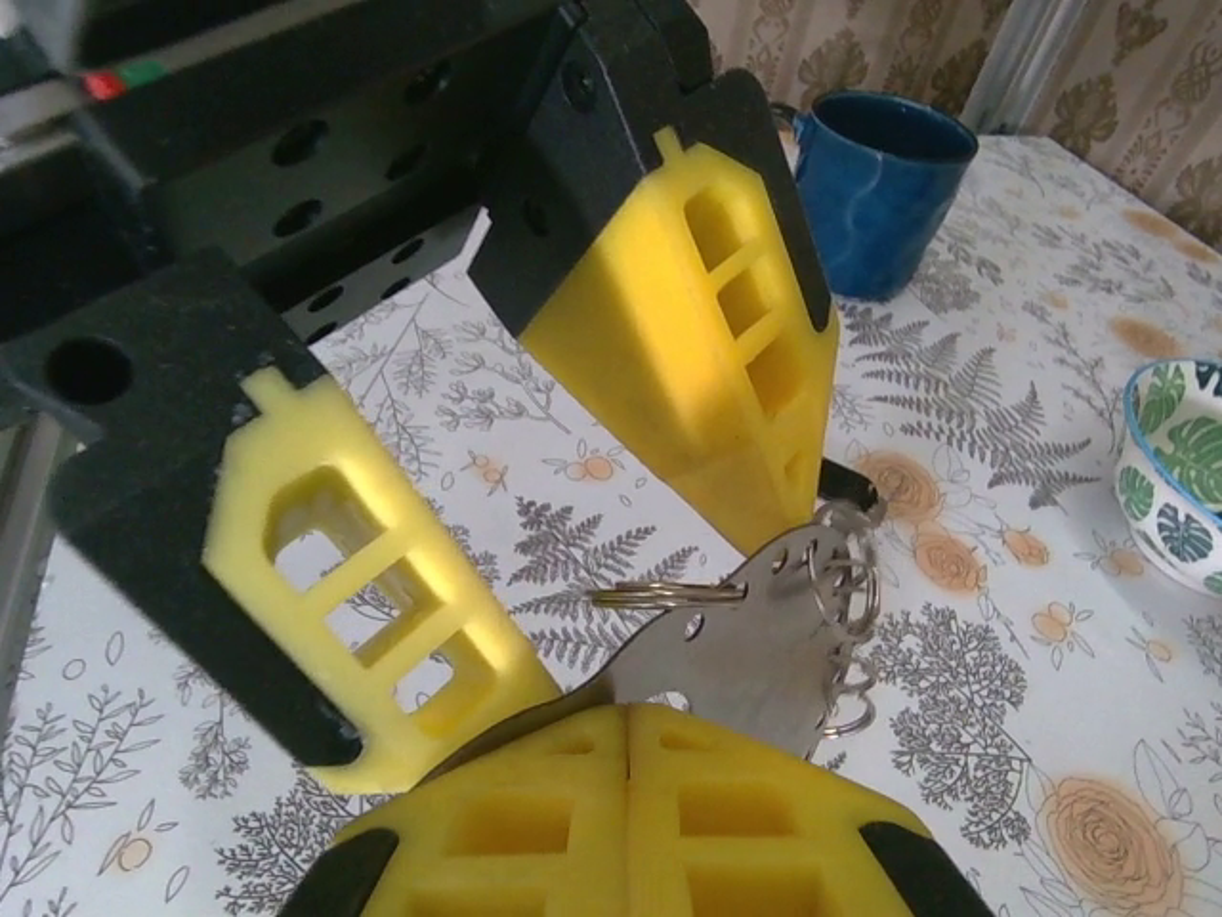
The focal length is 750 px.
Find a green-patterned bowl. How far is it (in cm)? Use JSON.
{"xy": [1180, 553], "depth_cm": 27.9}
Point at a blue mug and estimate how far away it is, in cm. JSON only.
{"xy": [884, 161], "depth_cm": 35.7}
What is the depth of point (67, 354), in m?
0.064
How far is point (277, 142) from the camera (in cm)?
7.5
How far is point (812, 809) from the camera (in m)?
0.065
